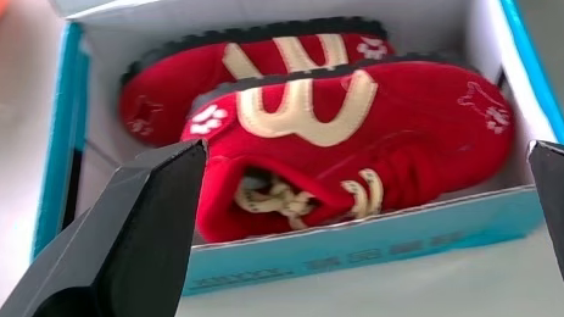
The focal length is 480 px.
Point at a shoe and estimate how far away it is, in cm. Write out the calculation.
Pixel: (162, 83)
Edges: (120, 113), (353, 18)
Span in pixels = √((353 - 120)² + (113 - 18)²) = 252 px
Real span ≈ 12.3 cm
Depth = focal length · real span / span in pixels = 480 · 12.3 / 252 = 23.4 cm
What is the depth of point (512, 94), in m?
0.202
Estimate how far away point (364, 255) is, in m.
0.216
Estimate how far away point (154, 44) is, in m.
0.242
